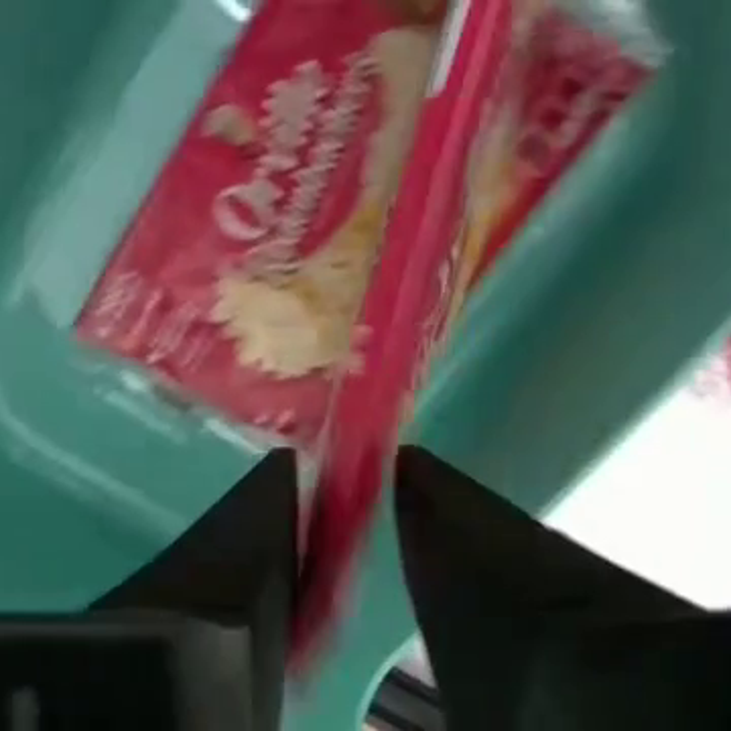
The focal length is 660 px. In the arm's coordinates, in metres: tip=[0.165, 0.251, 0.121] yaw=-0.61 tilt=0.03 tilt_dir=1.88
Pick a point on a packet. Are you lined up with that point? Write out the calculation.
Packet: pixel (224, 303)
Where the gripper would land: (350, 487)
Offset right in the image ≈ -0.033 m
Offset up in the image ≈ 0.006 m
Image right, in the arm's axes = (cos(yaw), sin(yaw)) = (cos(-0.61), sin(-0.61)) = (0.820, -0.573)
Image up, in the arm's axes = (-sin(yaw), cos(yaw)) = (0.573, 0.820)
Move = offset right × image right + offset up × image up = -0.033 × (0.820, -0.573) + 0.006 × (0.573, 0.820) = (-0.024, 0.024) m
Goal = tip + move = (0.165, 0.251) + (-0.024, 0.024) = (0.141, 0.275) m
Distance to move = √((-0.024)² + 0.024²) = 0.034 m
Lined up (within 0.02 m)? 0.034 ≥ 0.02, so no
